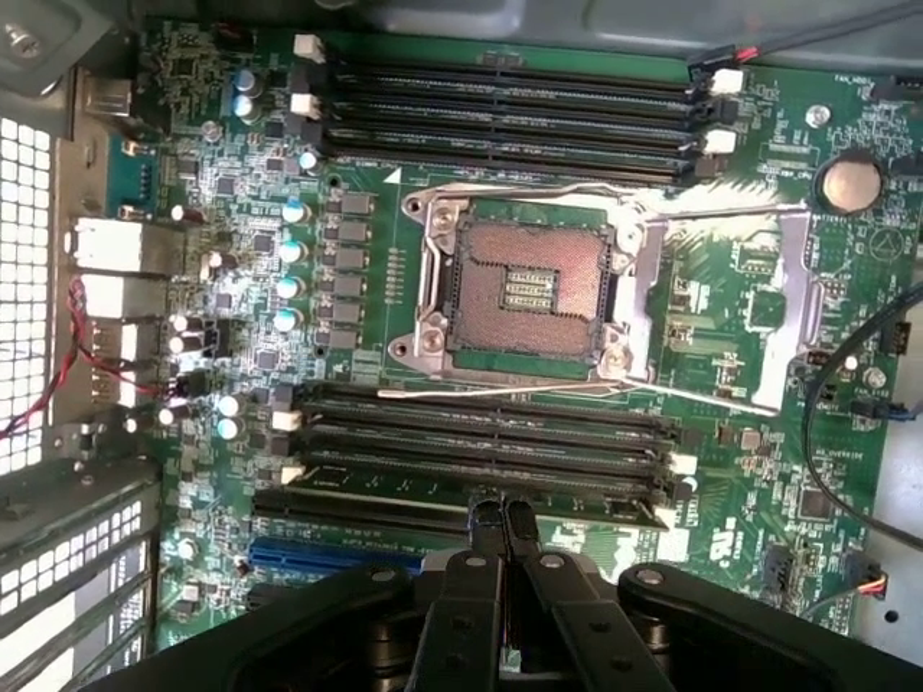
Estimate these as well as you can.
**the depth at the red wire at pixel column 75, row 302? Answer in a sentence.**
The red wire at pixel column 75, row 302 sits about 0.201 metres away.

